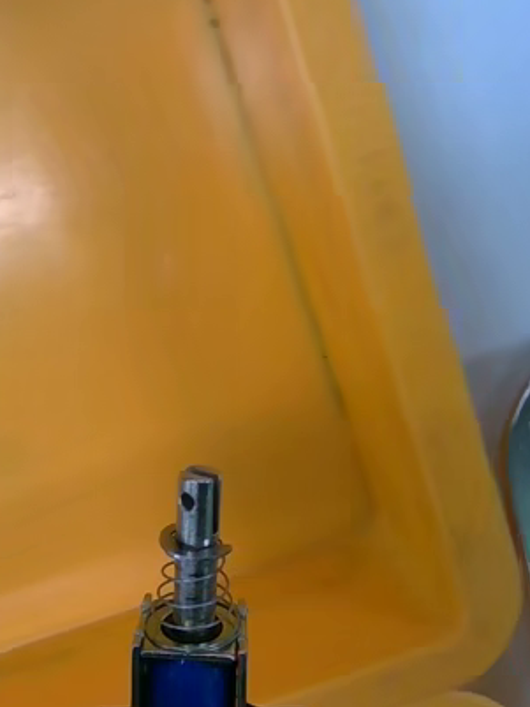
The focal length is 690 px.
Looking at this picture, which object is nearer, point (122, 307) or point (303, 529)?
point (122, 307)

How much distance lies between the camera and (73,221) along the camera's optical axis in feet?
0.709

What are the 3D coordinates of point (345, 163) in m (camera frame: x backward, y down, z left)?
(-0.159, -0.042, -0.018)

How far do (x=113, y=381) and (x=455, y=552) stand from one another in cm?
11.8

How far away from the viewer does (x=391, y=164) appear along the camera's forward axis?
0.525 feet

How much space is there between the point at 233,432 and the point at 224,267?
5.6 cm

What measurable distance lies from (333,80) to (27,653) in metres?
0.213

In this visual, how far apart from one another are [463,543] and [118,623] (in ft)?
0.424

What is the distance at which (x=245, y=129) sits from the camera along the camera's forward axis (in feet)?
0.715

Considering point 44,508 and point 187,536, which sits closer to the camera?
point 187,536

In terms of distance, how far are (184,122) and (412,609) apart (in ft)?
0.529

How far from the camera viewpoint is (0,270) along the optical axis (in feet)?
0.708

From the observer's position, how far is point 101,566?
23.9 centimetres

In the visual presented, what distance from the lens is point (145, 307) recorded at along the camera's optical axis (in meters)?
0.224

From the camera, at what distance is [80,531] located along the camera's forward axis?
236mm

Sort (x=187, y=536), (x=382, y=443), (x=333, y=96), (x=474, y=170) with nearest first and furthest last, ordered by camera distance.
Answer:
(x=187, y=536), (x=333, y=96), (x=382, y=443), (x=474, y=170)

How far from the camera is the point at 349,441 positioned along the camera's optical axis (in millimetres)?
242

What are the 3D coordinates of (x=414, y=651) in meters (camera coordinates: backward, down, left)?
(-0.188, 0.081, -0.041)

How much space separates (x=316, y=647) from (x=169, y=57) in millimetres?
181

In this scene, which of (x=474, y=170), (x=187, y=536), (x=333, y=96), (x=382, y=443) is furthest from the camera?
(x=474, y=170)

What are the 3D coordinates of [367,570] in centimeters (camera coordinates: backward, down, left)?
(-22.9, 7.2, -3.4)

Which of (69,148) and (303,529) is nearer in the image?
(69,148)

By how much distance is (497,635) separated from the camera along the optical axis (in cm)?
18.8
